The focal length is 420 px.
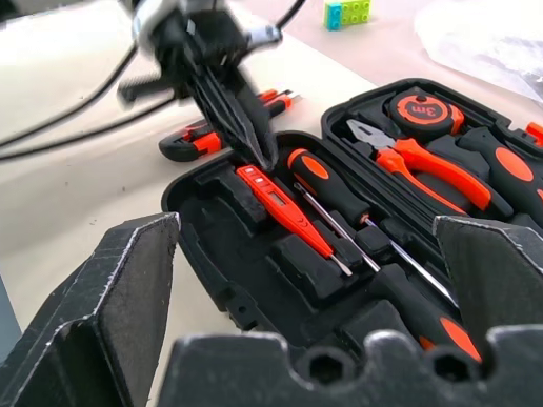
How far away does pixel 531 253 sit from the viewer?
68 millimetres

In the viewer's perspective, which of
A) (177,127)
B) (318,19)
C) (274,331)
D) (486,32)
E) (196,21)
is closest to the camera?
(274,331)

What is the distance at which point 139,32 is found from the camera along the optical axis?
28.0 centimetres

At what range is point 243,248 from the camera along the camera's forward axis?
0.289 m

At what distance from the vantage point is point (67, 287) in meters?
0.064

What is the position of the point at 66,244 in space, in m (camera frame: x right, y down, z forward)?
(-0.148, 0.030, 0.306)

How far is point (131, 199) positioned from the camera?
0.337 m

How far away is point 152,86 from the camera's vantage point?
305 mm

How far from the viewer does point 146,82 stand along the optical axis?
30.3 centimetres

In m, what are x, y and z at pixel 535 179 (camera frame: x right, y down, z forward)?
(0.193, -0.018, 0.303)

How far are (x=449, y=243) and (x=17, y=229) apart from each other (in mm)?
320

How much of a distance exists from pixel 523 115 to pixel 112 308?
17.81 inches

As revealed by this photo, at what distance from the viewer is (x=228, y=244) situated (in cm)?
29.2

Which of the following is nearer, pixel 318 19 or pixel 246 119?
pixel 246 119

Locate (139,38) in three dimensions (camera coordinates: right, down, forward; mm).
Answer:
(-89, -111, 287)

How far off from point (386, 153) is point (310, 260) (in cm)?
12.0

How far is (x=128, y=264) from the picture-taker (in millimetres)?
70

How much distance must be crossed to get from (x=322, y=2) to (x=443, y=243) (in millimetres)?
598

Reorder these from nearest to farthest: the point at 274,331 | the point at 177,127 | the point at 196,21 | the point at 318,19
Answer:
the point at 274,331, the point at 196,21, the point at 177,127, the point at 318,19

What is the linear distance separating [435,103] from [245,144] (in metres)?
0.187

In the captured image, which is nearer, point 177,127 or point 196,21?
point 196,21

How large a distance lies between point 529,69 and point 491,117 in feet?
0.423

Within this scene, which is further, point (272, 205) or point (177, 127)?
point (177, 127)
